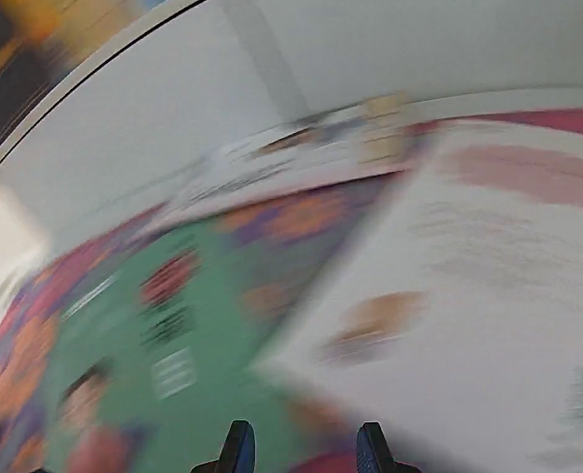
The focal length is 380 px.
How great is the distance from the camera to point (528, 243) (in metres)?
0.157

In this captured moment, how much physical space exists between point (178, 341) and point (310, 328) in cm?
8.2

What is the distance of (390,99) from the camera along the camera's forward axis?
1.129ft

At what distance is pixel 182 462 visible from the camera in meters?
0.144

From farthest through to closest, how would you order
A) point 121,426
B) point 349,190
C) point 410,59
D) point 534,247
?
1. point 410,59
2. point 349,190
3. point 121,426
4. point 534,247

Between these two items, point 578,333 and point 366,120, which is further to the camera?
point 366,120

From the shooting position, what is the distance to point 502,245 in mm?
163

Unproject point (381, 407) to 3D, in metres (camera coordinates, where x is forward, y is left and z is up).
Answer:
(0.130, -0.034, -0.063)

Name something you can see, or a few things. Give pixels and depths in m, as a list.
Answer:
- green book [187,331]: 0.208 m
- white book [514,319]: 0.133 m

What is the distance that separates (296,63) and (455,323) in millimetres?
288

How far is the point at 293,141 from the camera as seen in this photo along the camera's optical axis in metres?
0.348

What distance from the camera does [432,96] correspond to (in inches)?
13.03

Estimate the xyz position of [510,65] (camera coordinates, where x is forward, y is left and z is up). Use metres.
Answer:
(0.285, -0.193, 0.172)

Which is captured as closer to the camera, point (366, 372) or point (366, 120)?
point (366, 372)

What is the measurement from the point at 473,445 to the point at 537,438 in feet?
0.078

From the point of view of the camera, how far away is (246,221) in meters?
0.268

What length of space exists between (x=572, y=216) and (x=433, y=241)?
3.04 inches

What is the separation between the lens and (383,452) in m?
0.085
